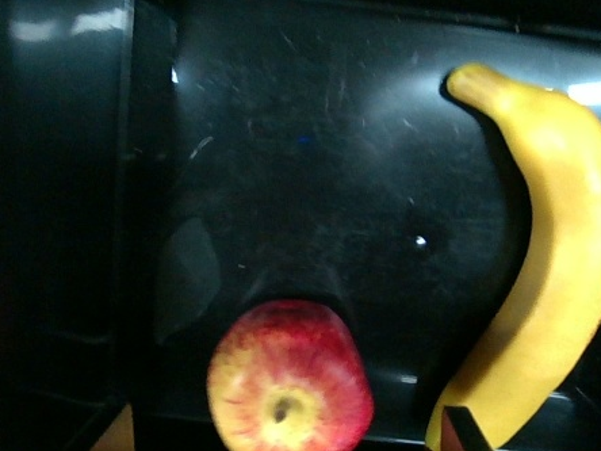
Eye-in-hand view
[request] am i right that the surface at (510, 397) is further from camera than the surface at (121, 248)
Write 1 for yes and 0 for no.
[reply] 0
[request] how far away is the surface at (483, 314) from the surface at (222, 209)
Report lengths in cm.
[reply] 14.3 centimeters
[request] distance from camera to the surface at (222, 209), in cm?
[reply] 25.9 centimeters
[request] Which one is closer up, the surface at (567, 7) or the surface at (483, 314)?
[reply] The surface at (567, 7)
[request] Depth of the surface at (493, 389) from the viewer, in cm?
[reply] 23.2 centimeters
